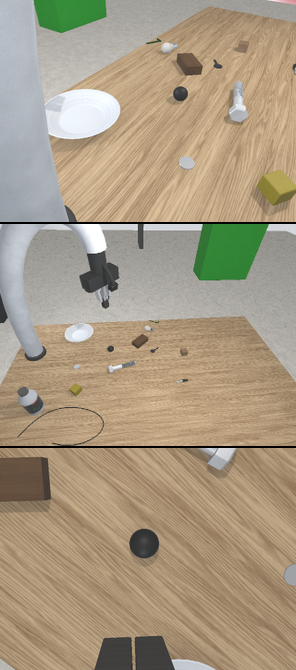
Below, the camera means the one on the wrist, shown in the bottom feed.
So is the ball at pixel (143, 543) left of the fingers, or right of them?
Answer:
Right
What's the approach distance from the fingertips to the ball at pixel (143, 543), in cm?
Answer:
About 24 centimetres
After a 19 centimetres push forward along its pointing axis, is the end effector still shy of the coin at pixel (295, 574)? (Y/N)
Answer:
Y
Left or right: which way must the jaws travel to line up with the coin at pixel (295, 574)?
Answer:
Right
